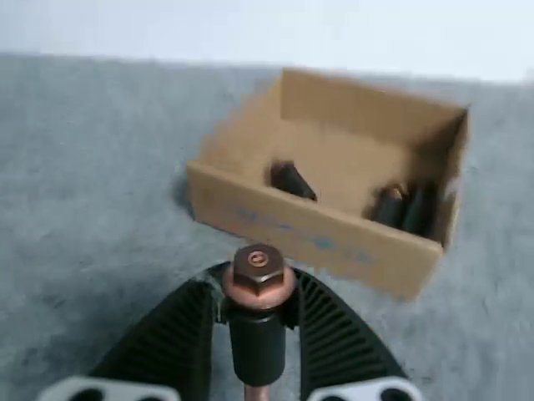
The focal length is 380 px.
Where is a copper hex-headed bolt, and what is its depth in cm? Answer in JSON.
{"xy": [259, 263], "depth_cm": 11.0}
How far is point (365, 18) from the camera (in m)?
0.393
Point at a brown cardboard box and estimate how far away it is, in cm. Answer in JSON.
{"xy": [355, 138], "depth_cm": 33.4}
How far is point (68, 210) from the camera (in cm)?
27.5
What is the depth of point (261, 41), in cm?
41.9
